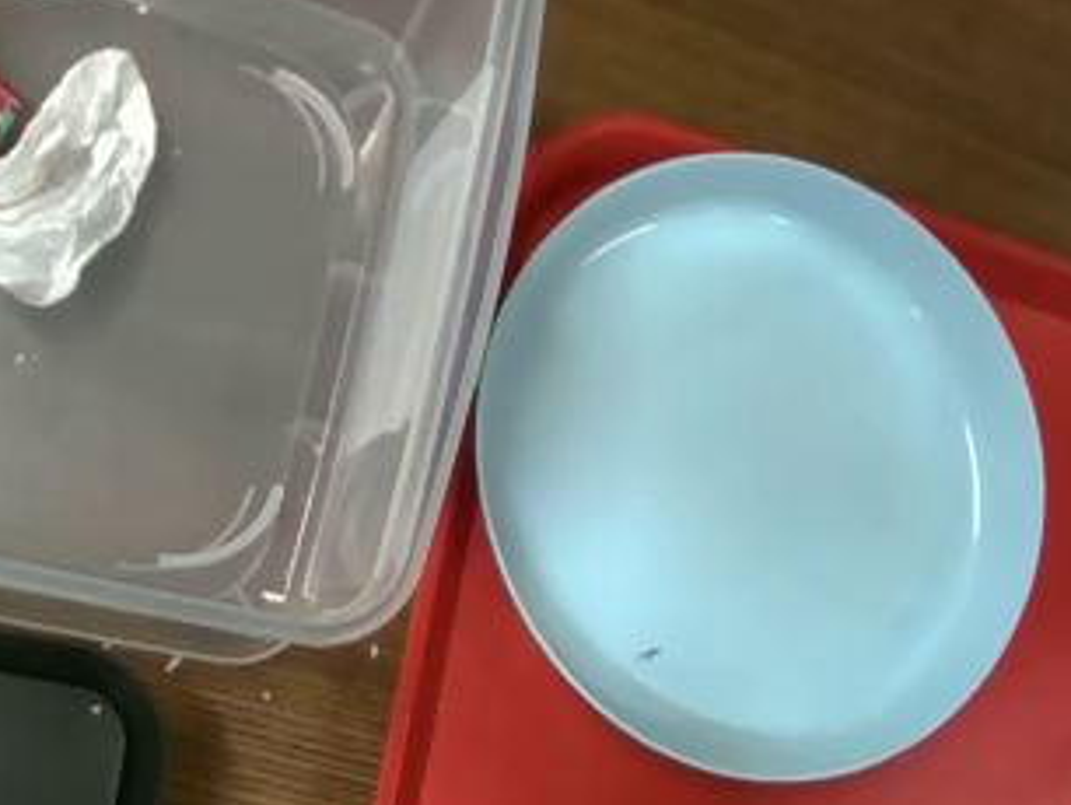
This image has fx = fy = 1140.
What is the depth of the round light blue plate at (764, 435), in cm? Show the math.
Physical size ≈ 18.5 cm
Opposite edges: (759, 159), (759, 778)
Size in the image = 778 − 159 = 619 px
Depth = focal length × physical size / size in the image = 1140 × 18.5 / 619 = 34.1 cm
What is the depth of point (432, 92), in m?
0.307
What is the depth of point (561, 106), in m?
0.351
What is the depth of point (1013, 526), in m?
0.351
